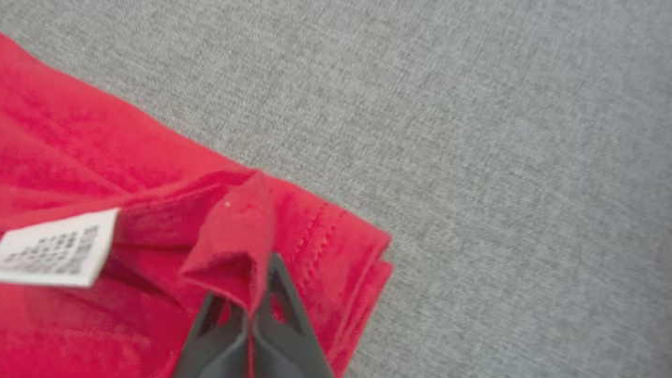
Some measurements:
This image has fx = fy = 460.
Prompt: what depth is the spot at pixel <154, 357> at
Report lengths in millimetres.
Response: 99

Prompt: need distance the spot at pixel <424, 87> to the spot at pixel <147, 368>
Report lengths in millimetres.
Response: 108

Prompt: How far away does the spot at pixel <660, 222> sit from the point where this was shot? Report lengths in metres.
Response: 0.142

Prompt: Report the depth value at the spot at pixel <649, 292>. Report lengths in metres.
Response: 0.134

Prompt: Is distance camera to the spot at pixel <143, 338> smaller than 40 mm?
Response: No

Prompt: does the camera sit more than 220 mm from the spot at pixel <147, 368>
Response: No

